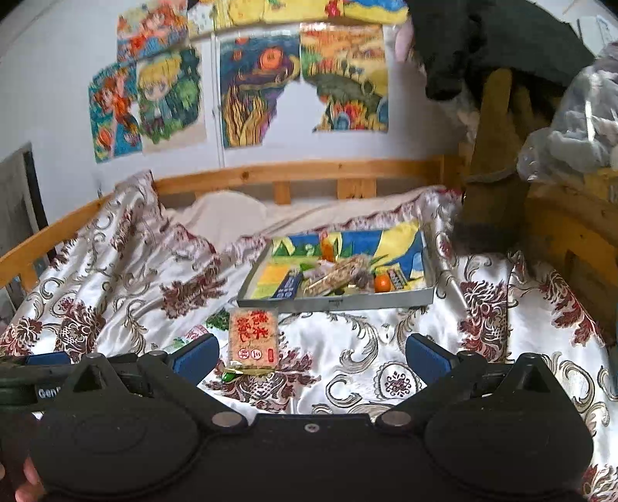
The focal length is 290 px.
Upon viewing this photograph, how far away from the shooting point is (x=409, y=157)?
839 mm

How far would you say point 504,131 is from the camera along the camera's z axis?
1.236 feet

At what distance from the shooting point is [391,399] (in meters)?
0.325

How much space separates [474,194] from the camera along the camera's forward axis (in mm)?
453

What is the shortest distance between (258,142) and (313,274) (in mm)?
520

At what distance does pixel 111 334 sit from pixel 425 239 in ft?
2.113

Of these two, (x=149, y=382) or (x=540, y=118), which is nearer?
(x=149, y=382)

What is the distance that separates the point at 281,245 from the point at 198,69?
643 mm

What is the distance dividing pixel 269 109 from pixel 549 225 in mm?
799

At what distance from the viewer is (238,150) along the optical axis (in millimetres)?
844

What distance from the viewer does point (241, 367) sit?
383 millimetres

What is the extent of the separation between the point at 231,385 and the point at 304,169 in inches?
24.94

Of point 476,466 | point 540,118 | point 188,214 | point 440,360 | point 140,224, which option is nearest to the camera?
point 476,466

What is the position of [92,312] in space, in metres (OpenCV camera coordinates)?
(-0.411, 0.085, 0.420)

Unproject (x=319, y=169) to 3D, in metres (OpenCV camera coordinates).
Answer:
(0.020, -0.282, 0.808)

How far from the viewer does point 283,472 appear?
42 mm

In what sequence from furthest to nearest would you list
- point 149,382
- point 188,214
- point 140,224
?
point 188,214 → point 140,224 → point 149,382

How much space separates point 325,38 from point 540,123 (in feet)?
2.140

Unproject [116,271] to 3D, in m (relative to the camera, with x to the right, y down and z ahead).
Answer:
(-0.448, 0.011, 0.549)

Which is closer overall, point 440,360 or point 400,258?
point 440,360

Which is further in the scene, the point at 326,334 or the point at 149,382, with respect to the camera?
the point at 326,334

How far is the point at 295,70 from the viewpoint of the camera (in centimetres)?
72.5

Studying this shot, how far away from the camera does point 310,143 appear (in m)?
0.834
